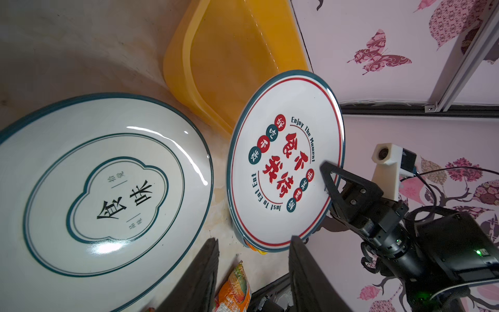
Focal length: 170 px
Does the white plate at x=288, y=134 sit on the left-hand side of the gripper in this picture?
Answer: No
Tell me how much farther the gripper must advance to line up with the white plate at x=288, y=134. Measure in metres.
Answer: About 0.132m along the axis.
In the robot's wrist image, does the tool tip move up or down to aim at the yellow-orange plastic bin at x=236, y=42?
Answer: I'd say up.
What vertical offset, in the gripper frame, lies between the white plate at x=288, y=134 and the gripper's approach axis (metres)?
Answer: Just 0.008m up.
